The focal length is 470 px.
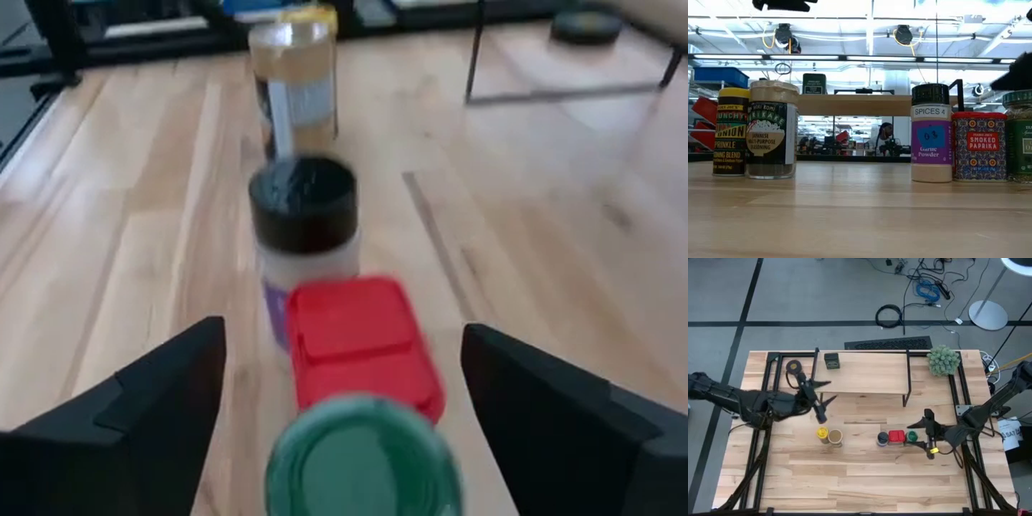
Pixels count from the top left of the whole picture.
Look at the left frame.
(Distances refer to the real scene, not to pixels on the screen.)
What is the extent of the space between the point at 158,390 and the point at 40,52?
2.341 ft

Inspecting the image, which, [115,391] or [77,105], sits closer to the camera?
[115,391]

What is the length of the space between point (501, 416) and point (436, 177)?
314 millimetres

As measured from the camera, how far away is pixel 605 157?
40.4 cm

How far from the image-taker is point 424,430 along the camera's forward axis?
0.366 feet

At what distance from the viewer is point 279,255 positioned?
187mm

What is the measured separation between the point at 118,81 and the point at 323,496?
1.984 ft

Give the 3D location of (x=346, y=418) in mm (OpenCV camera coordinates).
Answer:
(0, 39, 112)

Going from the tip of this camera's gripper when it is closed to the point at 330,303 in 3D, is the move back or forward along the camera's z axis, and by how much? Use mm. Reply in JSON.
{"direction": "forward", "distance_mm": 69}

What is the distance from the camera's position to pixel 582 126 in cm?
44.2

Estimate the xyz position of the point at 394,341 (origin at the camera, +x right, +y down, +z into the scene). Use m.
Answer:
(0.017, 0.029, 0.165)

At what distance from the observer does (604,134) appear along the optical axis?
0.432m

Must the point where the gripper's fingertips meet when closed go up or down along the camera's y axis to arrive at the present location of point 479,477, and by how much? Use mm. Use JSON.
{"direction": "down", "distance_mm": 78}

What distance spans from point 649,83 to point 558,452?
553mm

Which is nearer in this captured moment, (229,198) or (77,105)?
(229,198)

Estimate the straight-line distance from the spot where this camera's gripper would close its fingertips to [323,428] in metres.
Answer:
0.022

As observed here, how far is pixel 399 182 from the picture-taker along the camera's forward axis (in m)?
0.383

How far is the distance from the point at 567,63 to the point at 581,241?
320mm

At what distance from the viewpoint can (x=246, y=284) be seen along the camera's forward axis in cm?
30.0

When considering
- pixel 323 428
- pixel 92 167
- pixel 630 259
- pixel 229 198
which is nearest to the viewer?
pixel 323 428

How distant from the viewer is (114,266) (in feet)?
1.028

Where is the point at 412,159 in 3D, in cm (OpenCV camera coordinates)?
(5.8, -8.5, 40.9)

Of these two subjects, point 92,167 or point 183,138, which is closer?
point 92,167

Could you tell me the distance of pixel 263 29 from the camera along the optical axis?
13.07 inches

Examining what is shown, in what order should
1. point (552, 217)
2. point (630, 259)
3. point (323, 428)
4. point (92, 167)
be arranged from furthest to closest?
point (92, 167), point (552, 217), point (630, 259), point (323, 428)

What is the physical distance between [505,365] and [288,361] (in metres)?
0.181

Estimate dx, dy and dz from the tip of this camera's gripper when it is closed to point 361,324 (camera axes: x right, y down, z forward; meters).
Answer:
(0.006, 0.005, 0.061)
